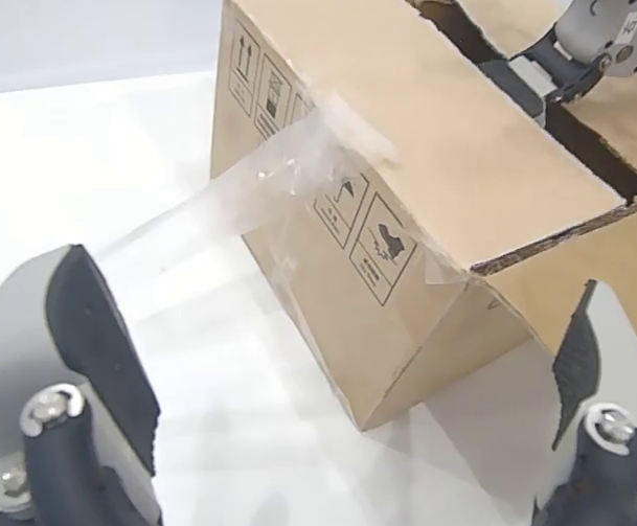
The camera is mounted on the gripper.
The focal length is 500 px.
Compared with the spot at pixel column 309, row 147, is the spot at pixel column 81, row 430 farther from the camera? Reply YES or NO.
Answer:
NO
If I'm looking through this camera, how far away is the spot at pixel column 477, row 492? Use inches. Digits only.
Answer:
12.0
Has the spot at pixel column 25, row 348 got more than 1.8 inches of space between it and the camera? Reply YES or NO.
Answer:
YES
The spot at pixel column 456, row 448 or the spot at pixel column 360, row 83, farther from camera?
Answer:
spot at pixel column 456, row 448
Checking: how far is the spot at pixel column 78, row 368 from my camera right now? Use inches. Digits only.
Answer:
3.6
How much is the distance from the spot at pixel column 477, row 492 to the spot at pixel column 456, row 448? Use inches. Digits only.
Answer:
1.1
